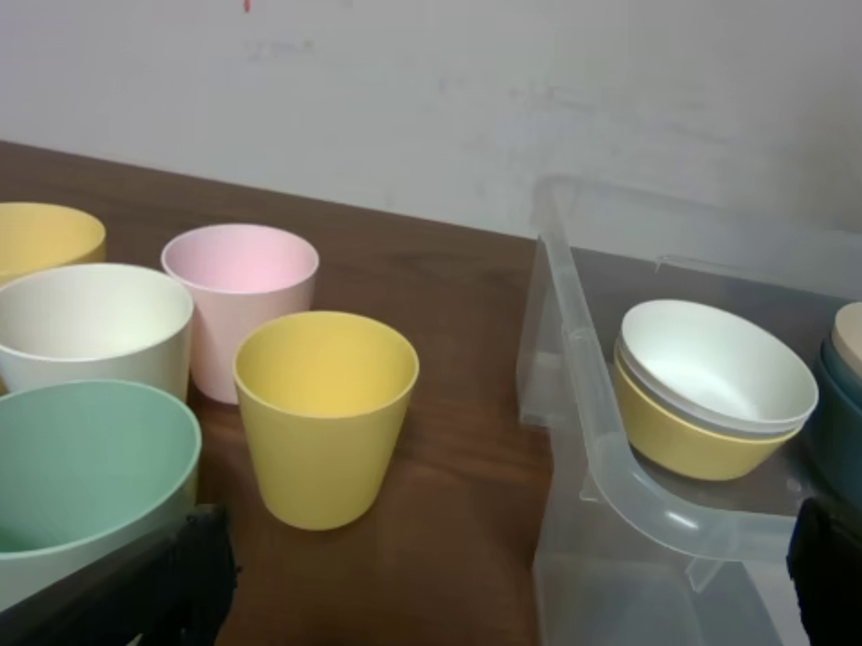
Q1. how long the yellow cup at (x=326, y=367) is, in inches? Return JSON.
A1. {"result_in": 3.9}

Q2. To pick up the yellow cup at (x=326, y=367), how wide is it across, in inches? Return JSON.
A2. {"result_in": 2.7}

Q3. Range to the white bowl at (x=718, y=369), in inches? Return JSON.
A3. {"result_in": 15.7}

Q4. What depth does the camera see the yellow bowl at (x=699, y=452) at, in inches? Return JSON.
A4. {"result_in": 12.8}

